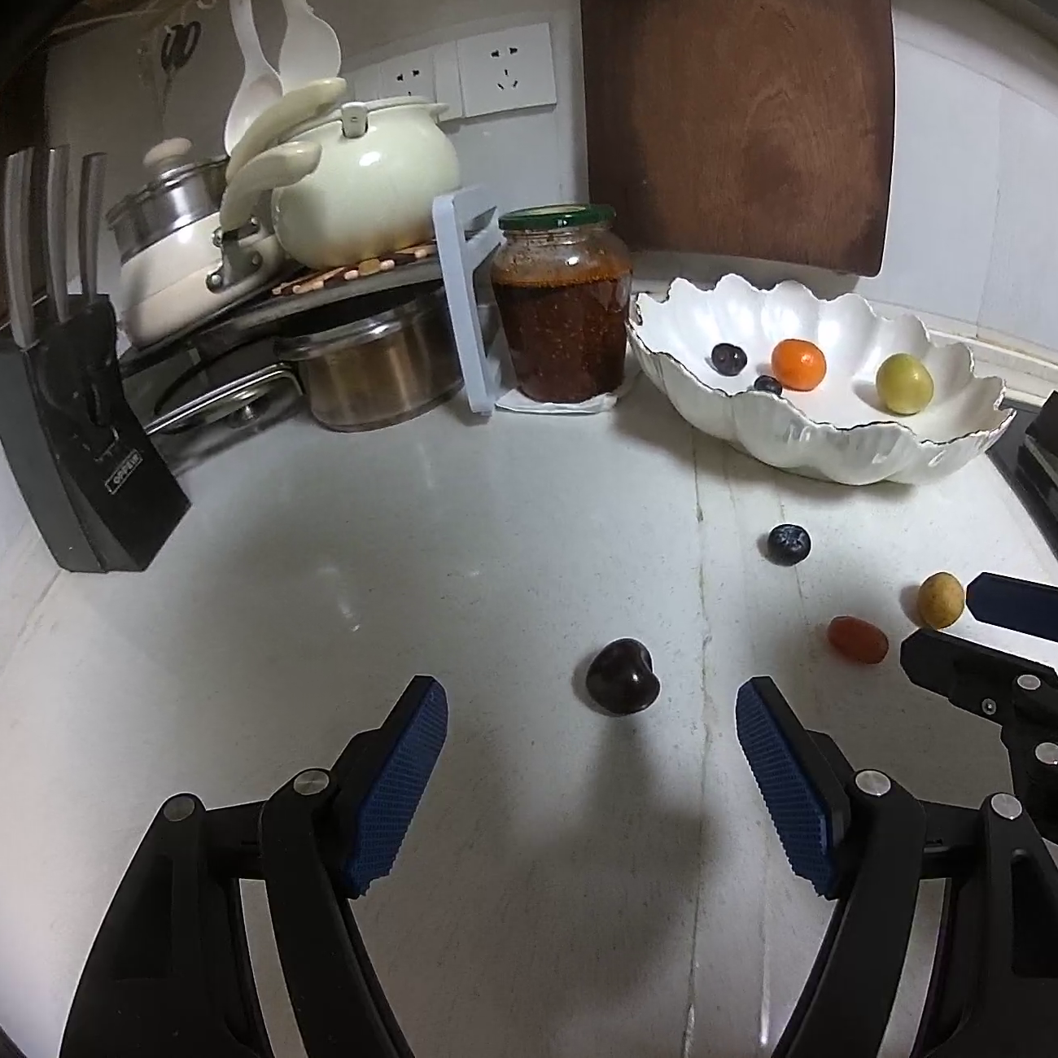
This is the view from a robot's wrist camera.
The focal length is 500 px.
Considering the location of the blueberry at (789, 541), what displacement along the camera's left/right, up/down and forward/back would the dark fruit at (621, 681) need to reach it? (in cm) right by 8.7, up by 5.2, forward by 5.5
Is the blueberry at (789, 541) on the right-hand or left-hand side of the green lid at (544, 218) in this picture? right
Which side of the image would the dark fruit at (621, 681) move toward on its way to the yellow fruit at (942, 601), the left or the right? right
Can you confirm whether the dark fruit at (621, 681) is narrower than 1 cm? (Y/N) N
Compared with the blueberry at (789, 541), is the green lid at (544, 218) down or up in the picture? up
